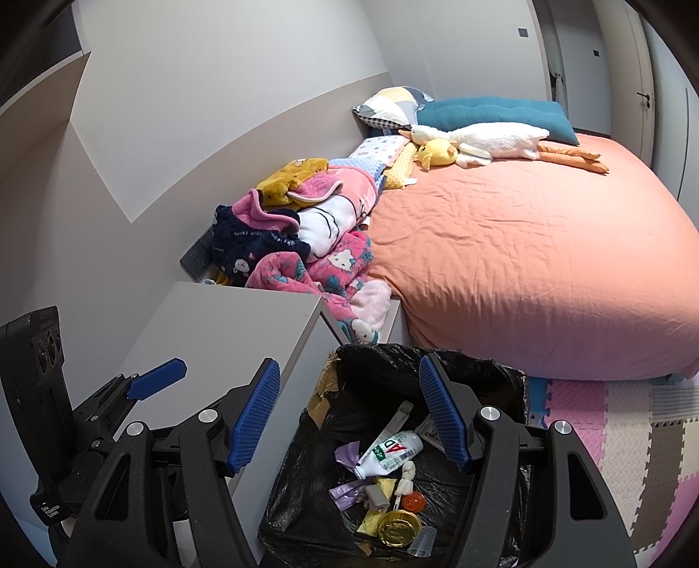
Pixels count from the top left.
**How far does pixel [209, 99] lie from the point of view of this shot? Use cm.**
approx. 60.9 cm

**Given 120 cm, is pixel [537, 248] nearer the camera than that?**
yes

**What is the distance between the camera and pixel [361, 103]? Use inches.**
approx. 58.5 in

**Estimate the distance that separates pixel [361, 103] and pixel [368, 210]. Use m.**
approx. 1.111 m

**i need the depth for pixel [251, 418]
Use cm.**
approx. 8.9 cm

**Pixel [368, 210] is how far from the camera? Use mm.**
approx. 968 mm

